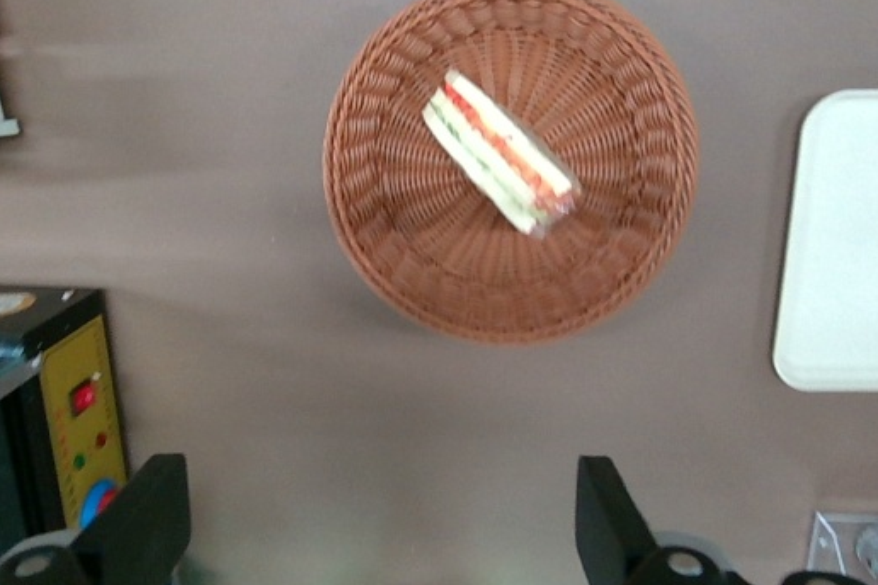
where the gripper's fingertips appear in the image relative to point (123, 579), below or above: above
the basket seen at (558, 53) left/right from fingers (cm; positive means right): +11.3
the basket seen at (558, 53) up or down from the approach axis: up
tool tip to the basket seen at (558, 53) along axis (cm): 39.7
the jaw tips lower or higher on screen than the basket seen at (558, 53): lower
